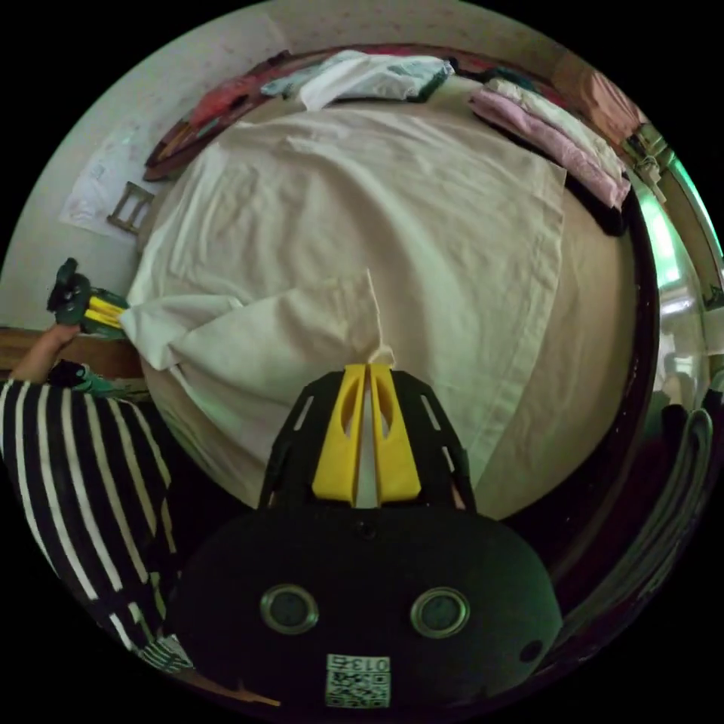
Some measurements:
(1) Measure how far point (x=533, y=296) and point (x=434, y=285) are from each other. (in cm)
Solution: They're about 11.9 centimeters apart.
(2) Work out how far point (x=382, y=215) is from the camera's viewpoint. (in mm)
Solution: Point (x=382, y=215) sits about 214 millimeters away.
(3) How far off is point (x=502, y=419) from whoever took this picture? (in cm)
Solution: Roughly 19.6 centimeters.
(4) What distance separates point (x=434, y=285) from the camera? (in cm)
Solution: It's roughly 20.6 centimeters from the lens.
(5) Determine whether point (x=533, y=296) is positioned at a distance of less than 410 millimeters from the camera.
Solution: Yes
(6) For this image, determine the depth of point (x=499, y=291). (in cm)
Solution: Point (x=499, y=291) sits about 19.3 centimeters away.
